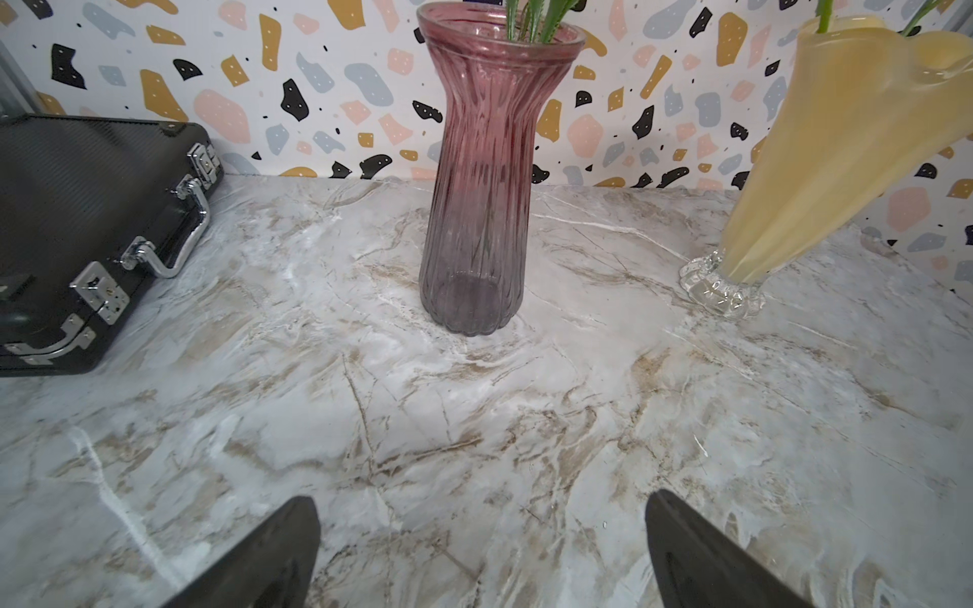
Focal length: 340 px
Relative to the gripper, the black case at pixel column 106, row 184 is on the left.
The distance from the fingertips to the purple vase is 197 millimeters.
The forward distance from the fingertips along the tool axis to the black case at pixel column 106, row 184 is 268 millimeters.
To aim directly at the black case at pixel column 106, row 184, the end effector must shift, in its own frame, up.
